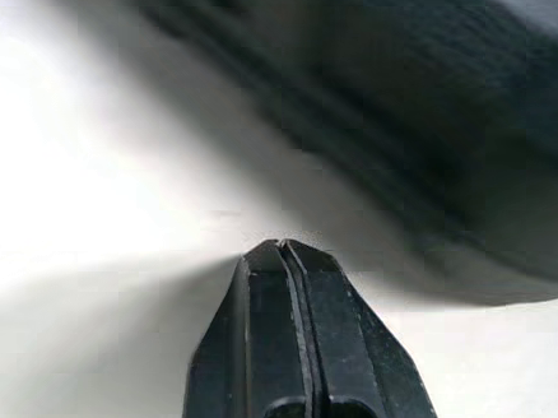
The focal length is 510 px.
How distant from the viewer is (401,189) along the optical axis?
82 mm

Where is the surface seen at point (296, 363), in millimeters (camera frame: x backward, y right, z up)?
(-62, 2, -19)

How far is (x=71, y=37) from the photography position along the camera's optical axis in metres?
0.110

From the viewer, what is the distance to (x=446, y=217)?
0.260ft

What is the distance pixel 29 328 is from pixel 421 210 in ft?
0.247

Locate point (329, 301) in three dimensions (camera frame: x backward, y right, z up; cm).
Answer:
(-7.2, 0.7, -1.3)

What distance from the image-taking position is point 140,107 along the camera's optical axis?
0.106 m

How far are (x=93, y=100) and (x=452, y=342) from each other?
0.088 metres

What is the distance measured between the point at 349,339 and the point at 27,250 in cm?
6.7

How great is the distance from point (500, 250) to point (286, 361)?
1.54 inches

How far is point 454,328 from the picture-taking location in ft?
0.320

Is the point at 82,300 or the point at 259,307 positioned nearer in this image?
the point at 259,307

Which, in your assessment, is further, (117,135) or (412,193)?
(117,135)

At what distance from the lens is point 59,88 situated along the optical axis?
0.107 meters

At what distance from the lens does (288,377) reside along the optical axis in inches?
2.35

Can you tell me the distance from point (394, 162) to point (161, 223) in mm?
48

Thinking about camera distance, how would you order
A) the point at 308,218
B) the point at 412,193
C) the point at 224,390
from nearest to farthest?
the point at 224,390 → the point at 412,193 → the point at 308,218

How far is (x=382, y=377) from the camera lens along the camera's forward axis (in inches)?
2.49

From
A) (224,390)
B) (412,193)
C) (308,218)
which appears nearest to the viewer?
(224,390)

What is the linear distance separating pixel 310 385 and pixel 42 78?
0.089 metres

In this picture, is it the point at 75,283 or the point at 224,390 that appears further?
the point at 75,283

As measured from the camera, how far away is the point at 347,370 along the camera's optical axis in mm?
62

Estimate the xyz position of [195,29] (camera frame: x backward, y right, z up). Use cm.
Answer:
(-9.8, -1.6, 3.5)
